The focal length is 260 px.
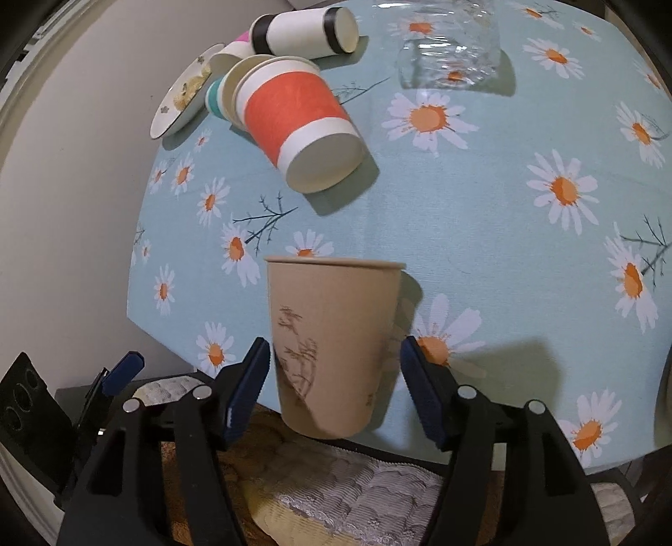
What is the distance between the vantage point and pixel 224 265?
0.724ft

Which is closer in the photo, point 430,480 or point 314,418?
point 314,418

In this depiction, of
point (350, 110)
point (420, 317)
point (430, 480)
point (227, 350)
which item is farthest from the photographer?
point (430, 480)

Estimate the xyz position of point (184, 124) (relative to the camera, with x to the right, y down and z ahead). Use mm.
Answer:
(-228, -239, 295)

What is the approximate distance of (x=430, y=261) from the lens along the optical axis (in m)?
0.141

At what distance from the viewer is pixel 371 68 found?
6.69 inches

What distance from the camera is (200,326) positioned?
0.760 ft

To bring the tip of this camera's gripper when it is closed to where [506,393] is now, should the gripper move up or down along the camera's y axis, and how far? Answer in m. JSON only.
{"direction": "down", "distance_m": 0.028}

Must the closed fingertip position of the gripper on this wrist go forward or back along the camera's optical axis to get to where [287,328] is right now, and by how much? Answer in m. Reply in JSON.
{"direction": "back", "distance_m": 0.023}

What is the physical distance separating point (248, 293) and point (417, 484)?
15.88 inches

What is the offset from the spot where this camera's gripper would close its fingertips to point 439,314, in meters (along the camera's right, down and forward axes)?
(0.059, -0.017, 0.006)

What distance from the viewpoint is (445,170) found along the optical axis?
0.457 feet

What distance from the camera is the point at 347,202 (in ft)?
0.553

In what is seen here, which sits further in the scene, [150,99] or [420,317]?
[150,99]

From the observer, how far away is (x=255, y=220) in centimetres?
20.7

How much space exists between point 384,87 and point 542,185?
0.459 ft

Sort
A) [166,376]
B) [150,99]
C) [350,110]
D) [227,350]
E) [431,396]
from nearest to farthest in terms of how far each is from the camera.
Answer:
[431,396] → [350,110] → [227,350] → [150,99] → [166,376]

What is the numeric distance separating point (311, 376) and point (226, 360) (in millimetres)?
140

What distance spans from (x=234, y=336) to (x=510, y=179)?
23.6 cm

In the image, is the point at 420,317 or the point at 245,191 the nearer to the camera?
the point at 420,317

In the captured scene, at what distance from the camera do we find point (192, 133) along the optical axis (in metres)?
0.298

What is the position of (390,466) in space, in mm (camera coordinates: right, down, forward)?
(104, 339, 370)

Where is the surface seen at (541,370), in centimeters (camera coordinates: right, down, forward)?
(11.7, 5.1, 10.3)

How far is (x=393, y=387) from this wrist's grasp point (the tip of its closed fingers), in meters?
0.047

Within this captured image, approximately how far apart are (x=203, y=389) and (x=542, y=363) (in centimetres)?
16.4

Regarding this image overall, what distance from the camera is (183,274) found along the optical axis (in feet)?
0.837

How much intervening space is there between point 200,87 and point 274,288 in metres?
0.343
